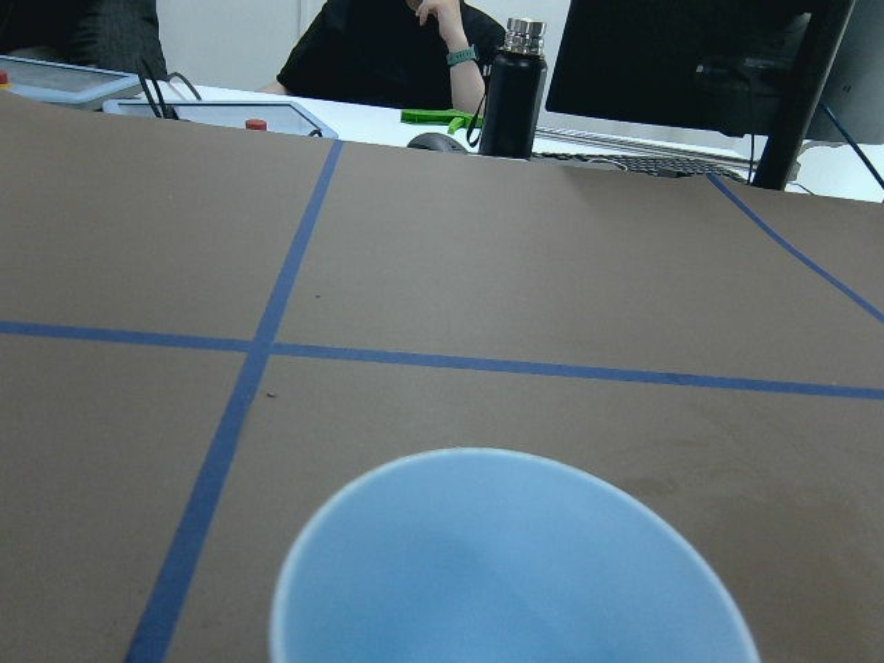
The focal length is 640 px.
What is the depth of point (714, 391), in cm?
33.0
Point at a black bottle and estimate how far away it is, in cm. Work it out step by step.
Pixel: (520, 65)
Opposite edges: (489, 84), (542, 92)
Apparent span = √((542 - 489)² + (92 - 84)²) = 54 px
True span ≈ 6.6 cm
Distance from the camera = focal length × true span / apparent span = 640 × 6.6 / 54 = 78.2 cm
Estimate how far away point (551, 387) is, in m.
0.315
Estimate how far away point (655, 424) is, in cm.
29.8
